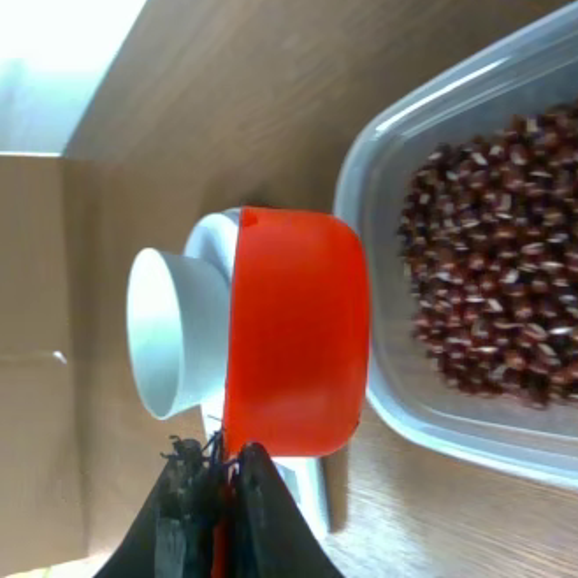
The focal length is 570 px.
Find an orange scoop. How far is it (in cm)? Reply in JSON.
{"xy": [299, 280], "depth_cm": 10.9}
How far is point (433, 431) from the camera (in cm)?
18.4
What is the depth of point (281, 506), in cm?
6.9
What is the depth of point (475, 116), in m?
0.183
